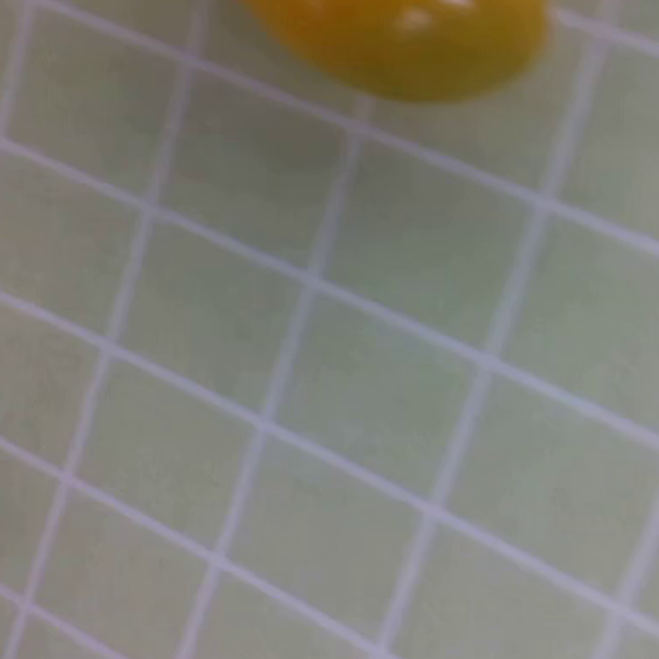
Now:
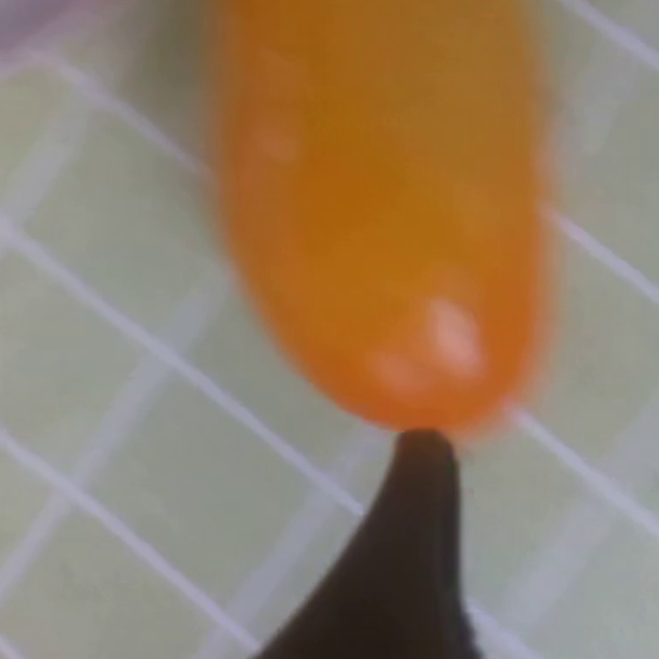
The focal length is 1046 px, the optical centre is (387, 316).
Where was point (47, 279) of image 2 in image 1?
out of view
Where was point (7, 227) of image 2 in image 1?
out of view
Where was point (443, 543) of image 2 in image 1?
on the gripper
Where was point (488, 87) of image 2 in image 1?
out of view
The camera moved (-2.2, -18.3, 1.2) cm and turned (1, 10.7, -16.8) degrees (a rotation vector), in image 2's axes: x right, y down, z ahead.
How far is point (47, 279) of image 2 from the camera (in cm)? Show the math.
In image 1: out of view, so can't triangulate
Depth by eye ≈ 26.1 cm
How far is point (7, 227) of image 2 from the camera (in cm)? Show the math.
In image 1: out of view, so can't triangulate
Depth by eye ≈ 26.2 cm
